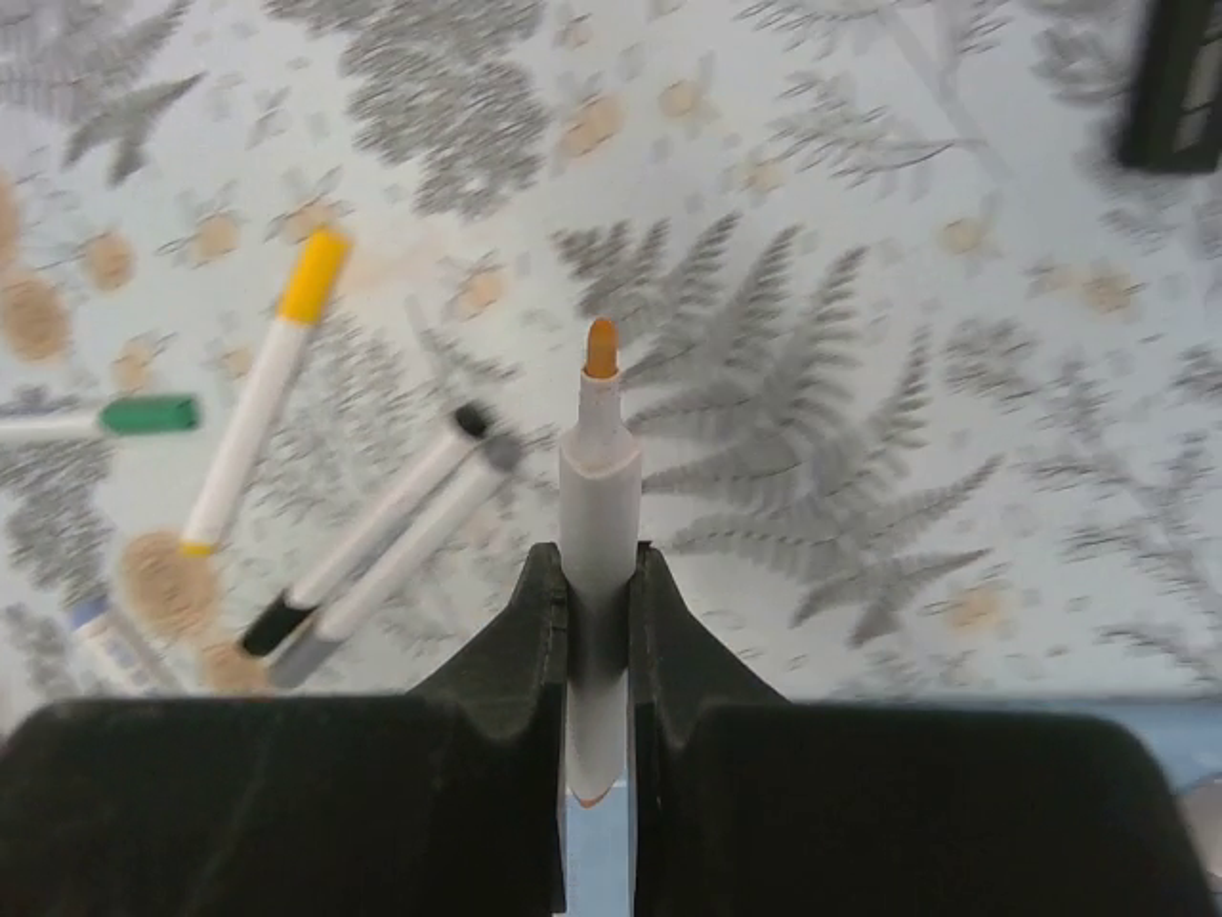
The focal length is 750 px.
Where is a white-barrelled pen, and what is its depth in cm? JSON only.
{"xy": [600, 453], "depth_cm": 11.3}
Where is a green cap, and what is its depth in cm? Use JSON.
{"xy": [142, 415], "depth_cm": 25.4}
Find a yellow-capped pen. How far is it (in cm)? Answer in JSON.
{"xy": [325, 253], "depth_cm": 23.4}
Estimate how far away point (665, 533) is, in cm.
23.7
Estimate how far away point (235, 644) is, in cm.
27.3
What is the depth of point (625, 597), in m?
0.126
